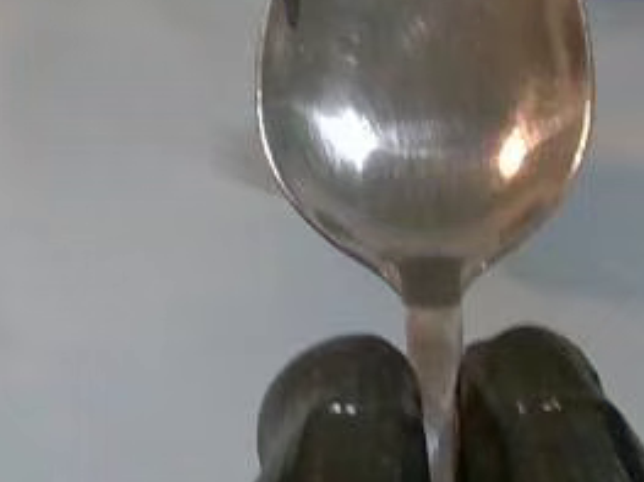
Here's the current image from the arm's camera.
### How long would a straight line from point (290,162) to the spoon at (429,52) be in millimeters?
22

### What's the z-distance of the spoon at (429,52) from the camera in millimeters?
123

### Hey, which is nearer the camera, point (574,370) or point (481,74)?
point (574,370)

### How far back from the lens is point (290,162) in millimeters?
126

### Check whether the distance from the camera to point (304,135) exceeds 300 mm. Write 1 for yes and 0 for no.
0

### Using depth, how far is point (481,74) from point (50,302) in millimeters?
178

### What's the range from the camera to point (444,287) in millimeters?
120

